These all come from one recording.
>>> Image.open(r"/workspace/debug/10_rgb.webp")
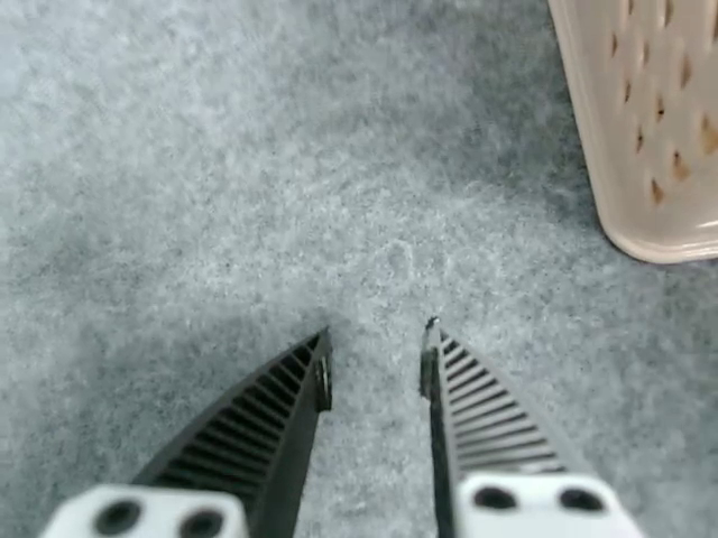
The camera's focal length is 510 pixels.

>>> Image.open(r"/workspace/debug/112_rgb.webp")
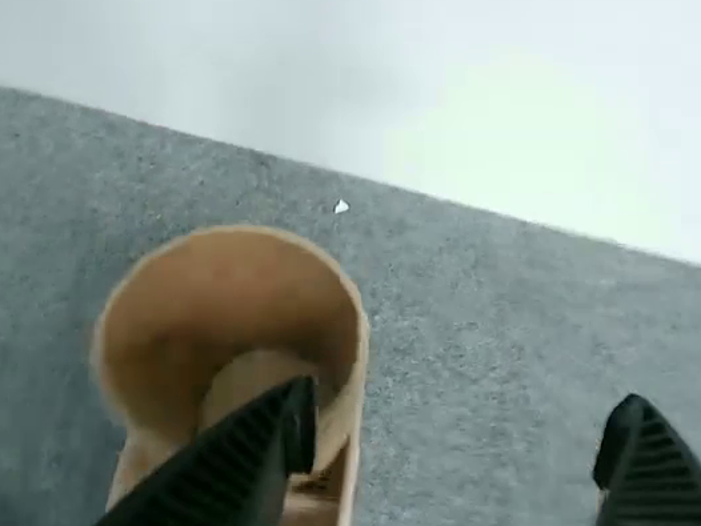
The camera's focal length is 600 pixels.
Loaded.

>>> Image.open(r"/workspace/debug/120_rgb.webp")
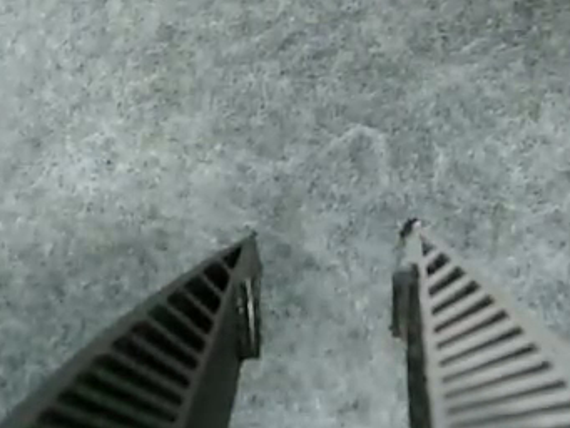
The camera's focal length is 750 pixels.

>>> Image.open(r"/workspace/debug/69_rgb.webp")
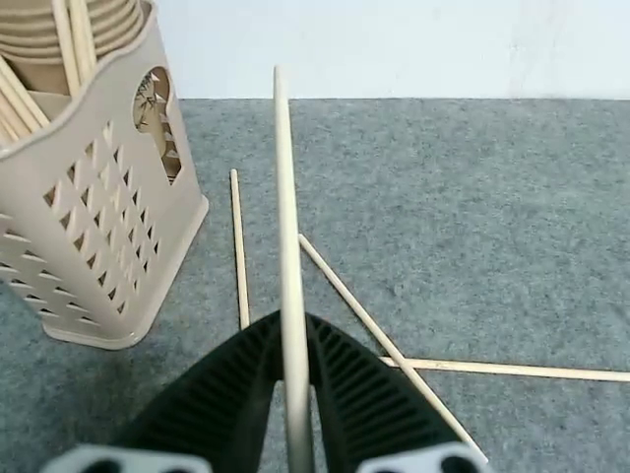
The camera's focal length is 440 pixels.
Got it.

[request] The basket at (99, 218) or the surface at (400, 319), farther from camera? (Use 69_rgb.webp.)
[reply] The surface at (400, 319).
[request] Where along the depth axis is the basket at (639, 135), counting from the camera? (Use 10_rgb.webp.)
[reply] ~13.9 cm.
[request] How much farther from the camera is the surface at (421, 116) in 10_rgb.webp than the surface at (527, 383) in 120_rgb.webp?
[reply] 9.9 cm.
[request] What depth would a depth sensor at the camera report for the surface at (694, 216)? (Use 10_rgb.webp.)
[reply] ~13.0 cm.
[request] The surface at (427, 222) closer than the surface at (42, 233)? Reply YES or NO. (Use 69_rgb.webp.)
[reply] NO.
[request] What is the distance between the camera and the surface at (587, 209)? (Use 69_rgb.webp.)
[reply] ~36.1 cm.
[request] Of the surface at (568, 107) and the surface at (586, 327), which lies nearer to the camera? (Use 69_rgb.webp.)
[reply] The surface at (586, 327).
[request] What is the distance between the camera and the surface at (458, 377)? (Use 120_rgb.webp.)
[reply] ~9.1 cm.
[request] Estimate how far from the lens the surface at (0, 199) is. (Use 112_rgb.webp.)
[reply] ~45.1 cm.
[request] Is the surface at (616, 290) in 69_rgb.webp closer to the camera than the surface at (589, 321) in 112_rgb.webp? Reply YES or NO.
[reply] YES.
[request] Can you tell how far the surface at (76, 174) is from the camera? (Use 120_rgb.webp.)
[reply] ~18.7 cm.
